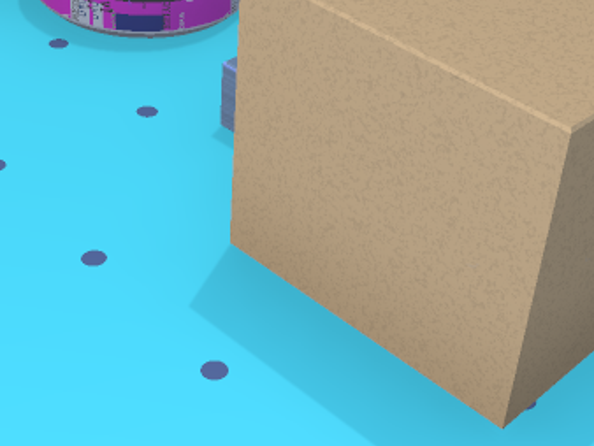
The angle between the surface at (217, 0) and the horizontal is 90 degrees.
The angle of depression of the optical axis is 37 degrees.
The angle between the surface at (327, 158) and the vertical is 0 degrees.
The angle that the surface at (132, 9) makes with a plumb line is 0 degrees.
